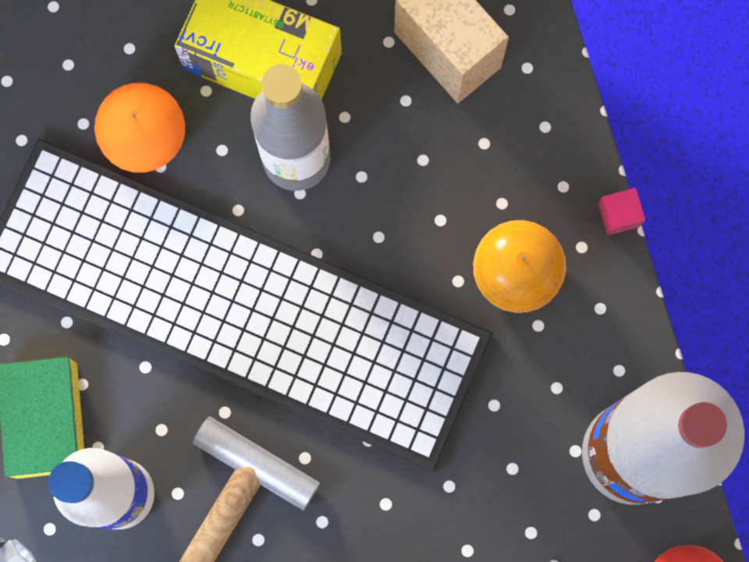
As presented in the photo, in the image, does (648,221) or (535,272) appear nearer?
(535,272)

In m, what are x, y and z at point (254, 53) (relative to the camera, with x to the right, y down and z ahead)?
(-0.102, -0.193, 1.391)

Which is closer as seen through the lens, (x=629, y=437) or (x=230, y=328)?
(x=629, y=437)

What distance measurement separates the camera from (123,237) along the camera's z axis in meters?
1.42

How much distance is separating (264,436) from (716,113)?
0.97 meters

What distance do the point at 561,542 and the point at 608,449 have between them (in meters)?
0.17

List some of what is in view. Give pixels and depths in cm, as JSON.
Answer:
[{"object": "box", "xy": [256, 44], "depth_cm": 139.2}]

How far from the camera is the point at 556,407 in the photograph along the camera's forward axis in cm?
141.3

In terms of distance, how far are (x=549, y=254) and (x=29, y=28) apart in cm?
51.0

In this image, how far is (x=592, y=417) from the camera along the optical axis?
1.41 metres

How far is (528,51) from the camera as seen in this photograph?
1.47 m

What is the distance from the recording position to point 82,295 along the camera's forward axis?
4.634 feet

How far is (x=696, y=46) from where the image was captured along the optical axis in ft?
7.04

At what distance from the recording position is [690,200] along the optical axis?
2.11m

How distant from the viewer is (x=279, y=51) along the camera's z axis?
1.39 meters

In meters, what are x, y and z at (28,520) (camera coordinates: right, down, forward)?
(-0.295, 0.204, 1.398)

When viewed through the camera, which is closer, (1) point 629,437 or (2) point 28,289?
(1) point 629,437

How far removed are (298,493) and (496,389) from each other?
0.636 ft
